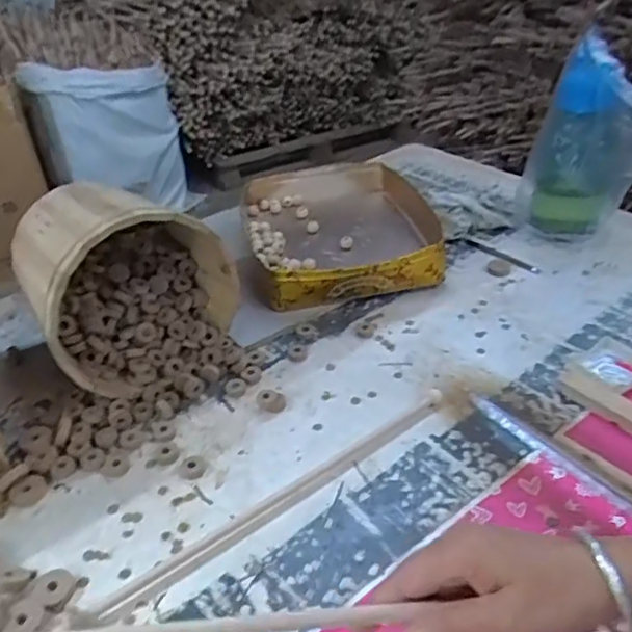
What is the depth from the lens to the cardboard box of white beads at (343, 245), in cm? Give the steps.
Edge pixels: (249, 246), (436, 214)
True size across the line of sight ≈ 32.1 cm
Size in the image = √((436 - 249)² + (246 - 214)²) = 190 px
Focal length ≈ 600 px
Depth = focal length × true size / size in the image = 600 × 32.1 / 190 = 101.4 cm
